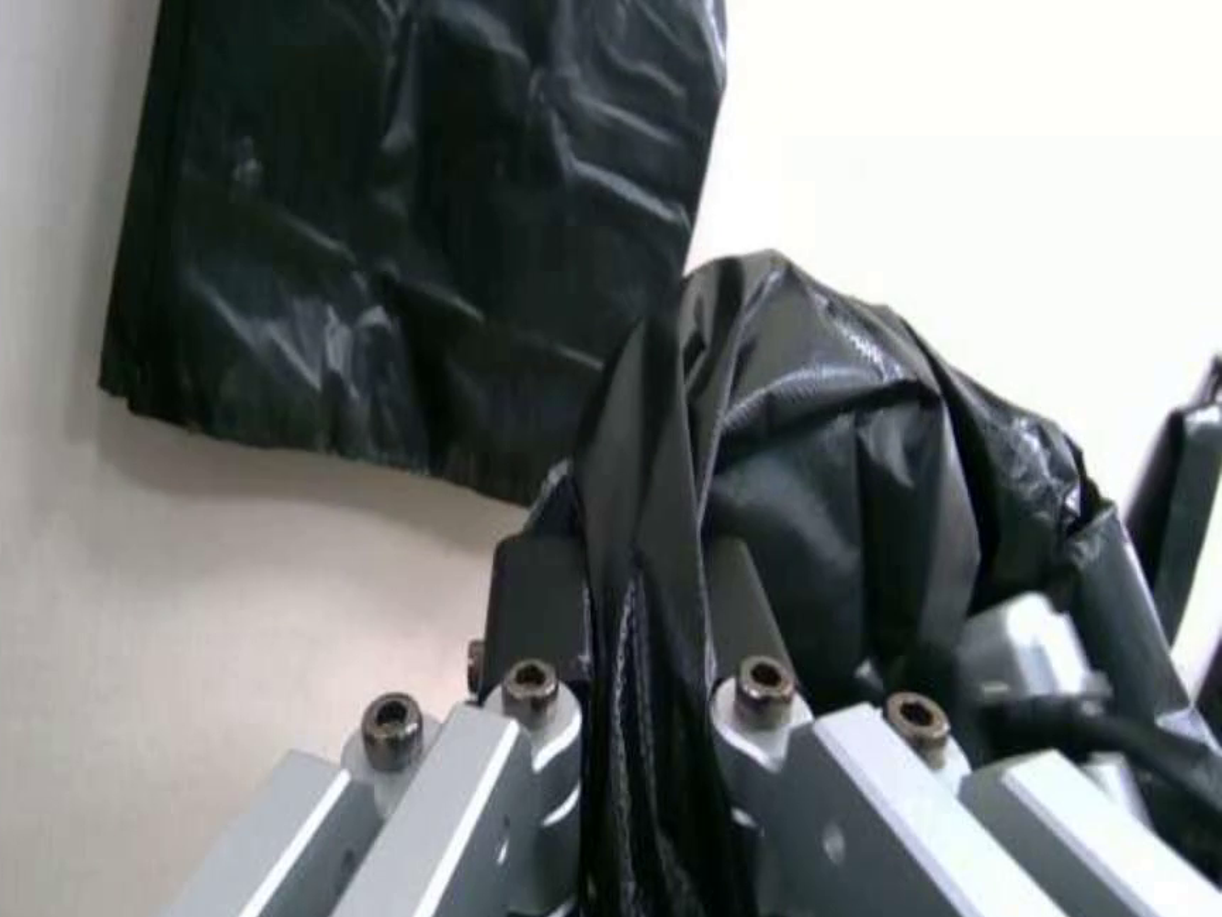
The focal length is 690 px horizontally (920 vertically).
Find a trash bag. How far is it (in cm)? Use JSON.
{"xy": [404, 214], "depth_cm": 37.5}
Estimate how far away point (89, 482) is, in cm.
35.1
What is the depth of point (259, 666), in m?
0.419
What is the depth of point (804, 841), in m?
0.089
